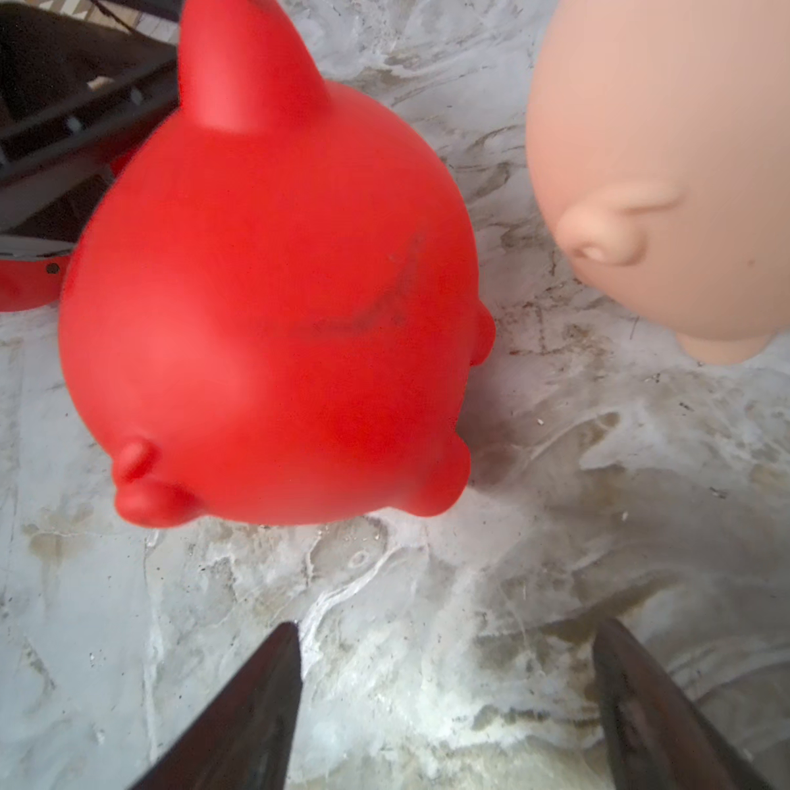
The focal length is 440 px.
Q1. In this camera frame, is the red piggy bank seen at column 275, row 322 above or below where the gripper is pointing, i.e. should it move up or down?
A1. up

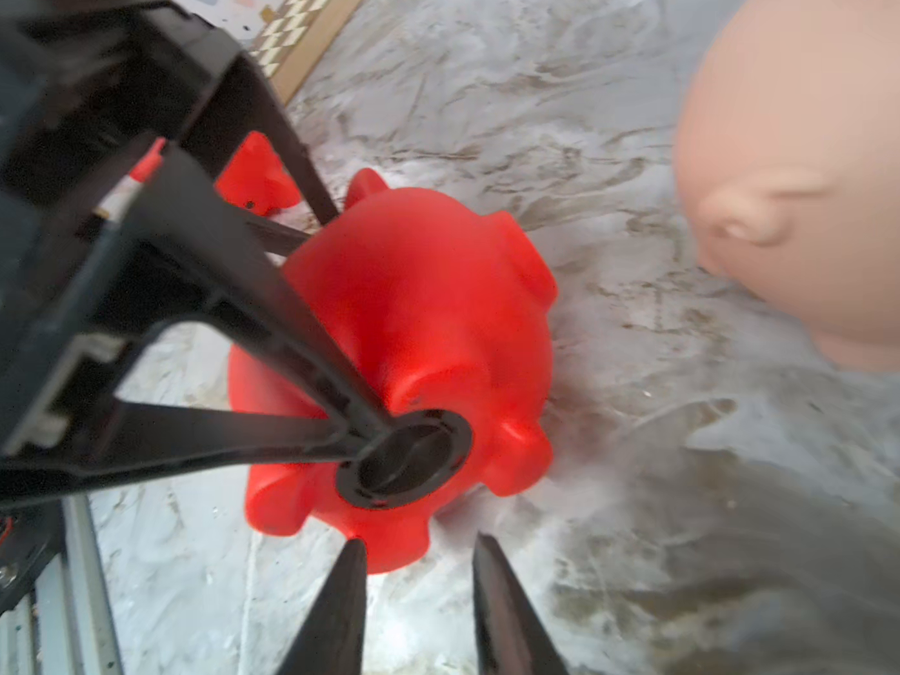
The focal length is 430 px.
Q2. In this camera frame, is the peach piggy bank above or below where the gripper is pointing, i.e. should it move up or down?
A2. up

